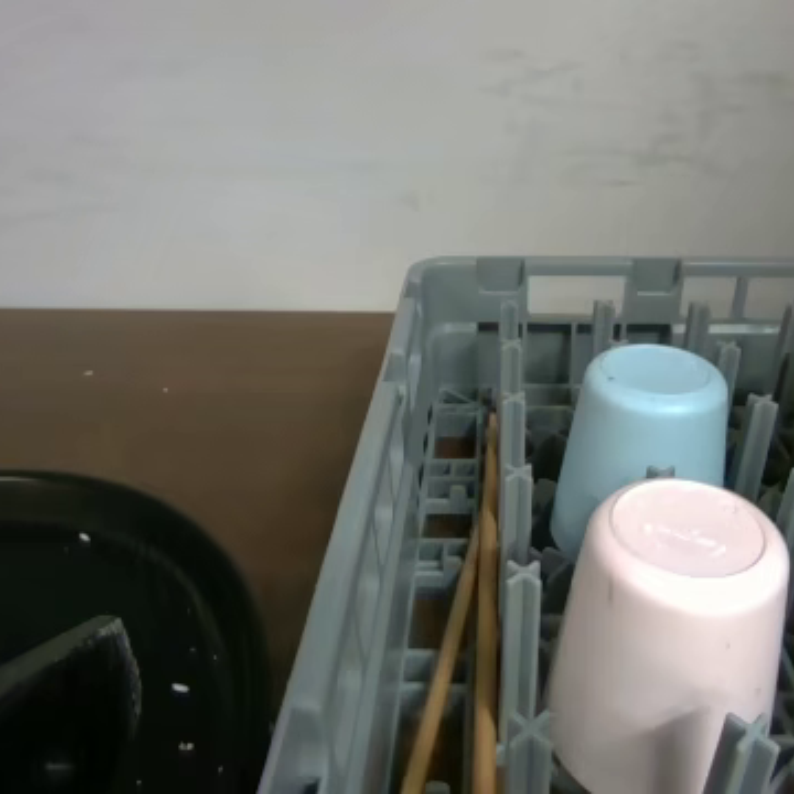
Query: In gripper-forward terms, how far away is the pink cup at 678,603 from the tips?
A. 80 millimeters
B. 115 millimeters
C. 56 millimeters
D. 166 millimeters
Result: A. 80 millimeters
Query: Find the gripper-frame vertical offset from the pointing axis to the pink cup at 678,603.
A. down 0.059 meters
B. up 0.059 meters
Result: A. down 0.059 meters
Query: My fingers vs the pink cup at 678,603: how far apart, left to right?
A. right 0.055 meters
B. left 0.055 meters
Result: A. right 0.055 meters
